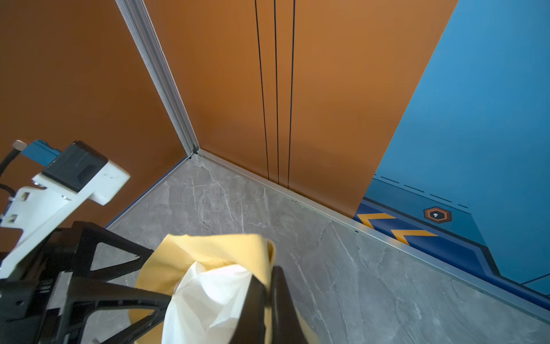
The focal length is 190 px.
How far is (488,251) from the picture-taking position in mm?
384

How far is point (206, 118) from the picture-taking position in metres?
0.623

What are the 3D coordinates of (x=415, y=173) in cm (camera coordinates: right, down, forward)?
(27.8, 1.2, 36.6)

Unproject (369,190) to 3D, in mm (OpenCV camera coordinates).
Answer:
(235, 52, 450)

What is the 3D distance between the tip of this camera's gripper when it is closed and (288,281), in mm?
385

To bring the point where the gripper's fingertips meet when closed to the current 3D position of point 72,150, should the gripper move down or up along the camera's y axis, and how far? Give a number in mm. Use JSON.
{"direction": "up", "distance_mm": 61}

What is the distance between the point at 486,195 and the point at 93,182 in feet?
1.756

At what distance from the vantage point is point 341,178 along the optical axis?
1.550 ft

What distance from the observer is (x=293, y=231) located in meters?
0.502

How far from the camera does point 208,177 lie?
63.9 centimetres

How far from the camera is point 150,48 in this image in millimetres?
517

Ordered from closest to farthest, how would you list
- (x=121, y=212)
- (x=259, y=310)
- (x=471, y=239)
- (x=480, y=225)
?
(x=259, y=310) < (x=480, y=225) < (x=471, y=239) < (x=121, y=212)

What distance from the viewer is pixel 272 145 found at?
534mm

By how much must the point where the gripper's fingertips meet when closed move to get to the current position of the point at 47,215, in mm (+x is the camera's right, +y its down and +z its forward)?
(-160, -17, 46)

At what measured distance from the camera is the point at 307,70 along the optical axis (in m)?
0.354

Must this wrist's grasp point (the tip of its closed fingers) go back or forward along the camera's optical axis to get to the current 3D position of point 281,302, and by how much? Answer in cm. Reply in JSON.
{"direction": "back", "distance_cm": 2.4}

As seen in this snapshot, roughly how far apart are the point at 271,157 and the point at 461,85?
404 mm

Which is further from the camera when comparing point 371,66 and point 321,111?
point 321,111

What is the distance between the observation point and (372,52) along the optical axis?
28.6 cm

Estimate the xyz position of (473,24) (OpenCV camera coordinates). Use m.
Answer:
(0.234, -0.152, 0.221)

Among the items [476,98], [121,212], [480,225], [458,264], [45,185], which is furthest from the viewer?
[121,212]

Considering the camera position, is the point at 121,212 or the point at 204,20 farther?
the point at 121,212

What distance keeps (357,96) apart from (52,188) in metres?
0.389

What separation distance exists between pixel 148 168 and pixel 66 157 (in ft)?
1.860

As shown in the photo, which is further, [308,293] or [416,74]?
[308,293]

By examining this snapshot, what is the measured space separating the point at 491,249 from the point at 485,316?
119 mm

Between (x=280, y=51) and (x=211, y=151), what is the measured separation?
1.554 ft
